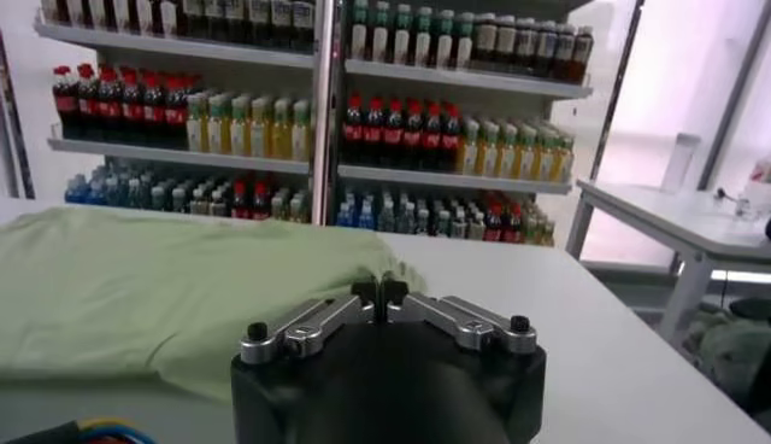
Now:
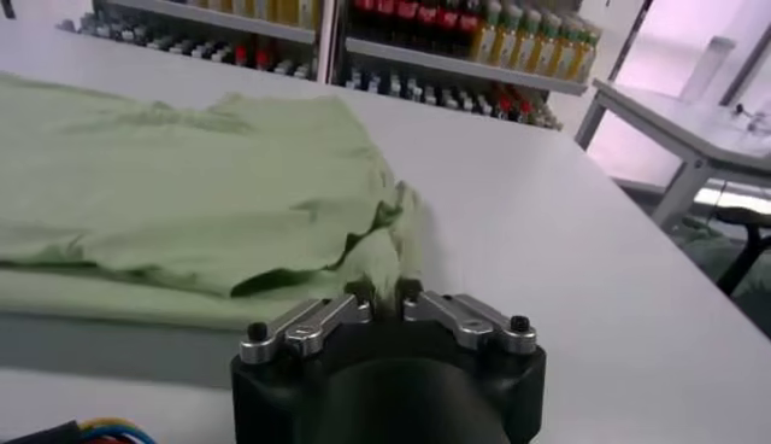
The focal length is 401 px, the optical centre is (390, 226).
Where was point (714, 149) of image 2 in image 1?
[709, 242]
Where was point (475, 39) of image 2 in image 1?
[458, 154]
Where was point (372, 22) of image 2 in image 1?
[362, 149]
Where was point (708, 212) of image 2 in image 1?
[720, 290]
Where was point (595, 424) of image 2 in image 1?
out of view
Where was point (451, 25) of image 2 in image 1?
[434, 145]
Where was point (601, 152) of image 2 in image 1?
[598, 241]
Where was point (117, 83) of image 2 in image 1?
[113, 252]
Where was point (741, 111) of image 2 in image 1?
[723, 195]
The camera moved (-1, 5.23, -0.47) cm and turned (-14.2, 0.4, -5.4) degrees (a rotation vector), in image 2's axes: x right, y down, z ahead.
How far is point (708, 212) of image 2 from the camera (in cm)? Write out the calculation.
Match in image 1: (720, 290)
Lens distortion: small
With the camera's turn undone = (720, 290) rotated by (14.2, -0.4, 5.4) degrees = (707, 220)
Shift in y = 220 - 212 = 8 px, too small to triangulate
Depth ≈ 238.7 cm
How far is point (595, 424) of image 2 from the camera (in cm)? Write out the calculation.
Match in image 1: out of view, so can't triangulate
Depth ≈ 23.0 cm
